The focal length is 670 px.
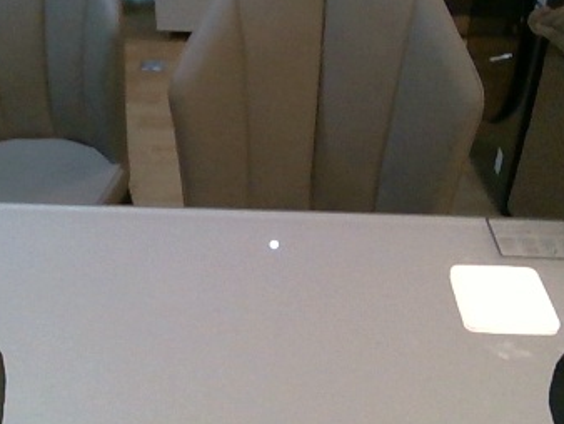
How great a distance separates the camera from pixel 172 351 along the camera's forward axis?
60.3cm

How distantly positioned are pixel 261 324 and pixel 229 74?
0.467 m

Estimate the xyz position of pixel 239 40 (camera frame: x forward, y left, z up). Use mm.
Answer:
(986, 64, 253)

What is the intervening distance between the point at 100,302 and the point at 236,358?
15.7 centimetres

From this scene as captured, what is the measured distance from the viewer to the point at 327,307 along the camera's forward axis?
0.668 meters

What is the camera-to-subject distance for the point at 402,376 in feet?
1.946

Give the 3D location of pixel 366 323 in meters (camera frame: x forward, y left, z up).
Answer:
(0.651, -0.080, -0.107)

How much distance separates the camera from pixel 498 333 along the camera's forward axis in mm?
647

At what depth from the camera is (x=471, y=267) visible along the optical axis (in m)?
0.733

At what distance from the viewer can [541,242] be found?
2.544 feet

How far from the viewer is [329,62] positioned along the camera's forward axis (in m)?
1.014

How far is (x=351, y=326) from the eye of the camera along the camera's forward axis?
0.645 metres

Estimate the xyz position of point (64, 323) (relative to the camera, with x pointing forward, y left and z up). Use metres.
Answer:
(0.629, 0.212, -0.108)

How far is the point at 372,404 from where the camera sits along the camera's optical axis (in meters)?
0.562

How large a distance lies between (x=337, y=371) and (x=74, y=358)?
0.781 ft
